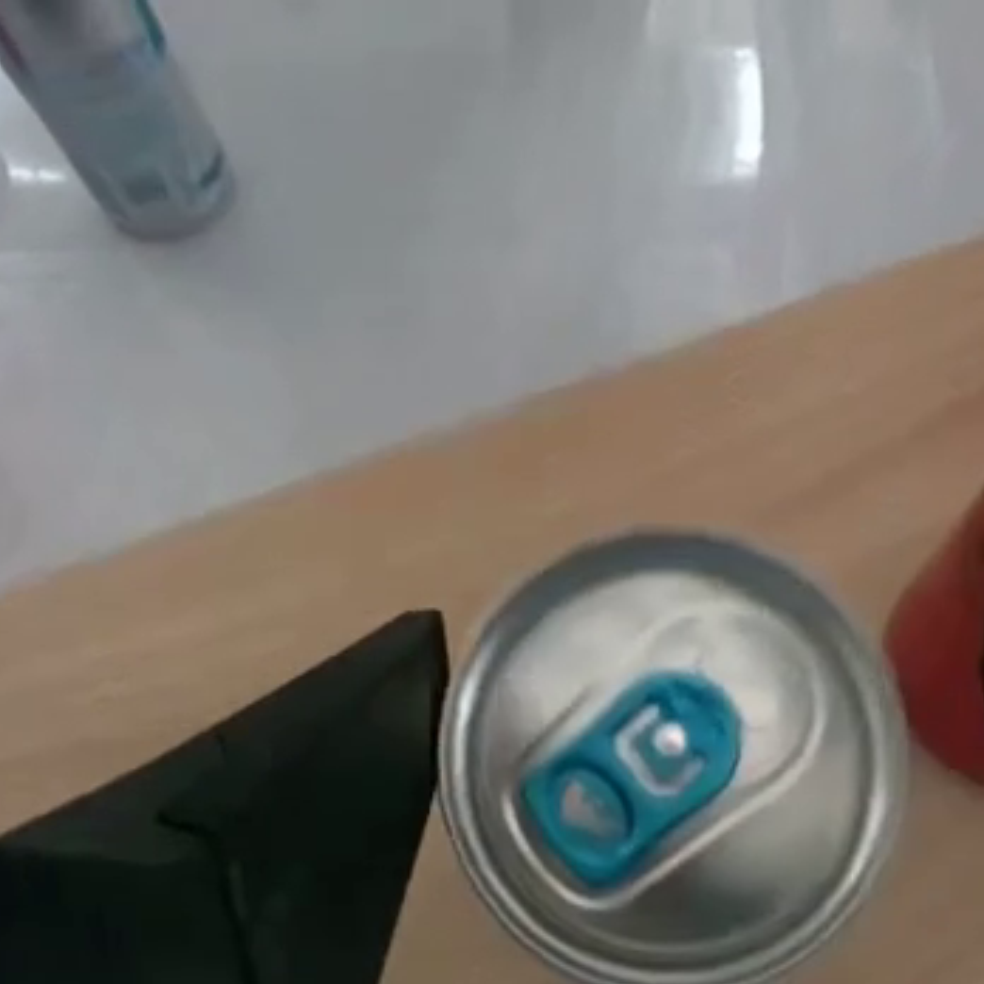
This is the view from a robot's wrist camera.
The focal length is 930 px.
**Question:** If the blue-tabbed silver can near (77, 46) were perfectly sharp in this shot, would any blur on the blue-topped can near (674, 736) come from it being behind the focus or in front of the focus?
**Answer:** in front of the focus

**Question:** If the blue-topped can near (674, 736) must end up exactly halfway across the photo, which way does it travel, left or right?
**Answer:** left

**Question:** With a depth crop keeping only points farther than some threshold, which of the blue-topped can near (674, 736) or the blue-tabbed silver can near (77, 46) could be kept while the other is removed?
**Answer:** the blue-tabbed silver can

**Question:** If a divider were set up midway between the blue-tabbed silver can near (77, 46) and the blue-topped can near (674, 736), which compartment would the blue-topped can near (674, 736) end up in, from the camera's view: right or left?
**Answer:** right

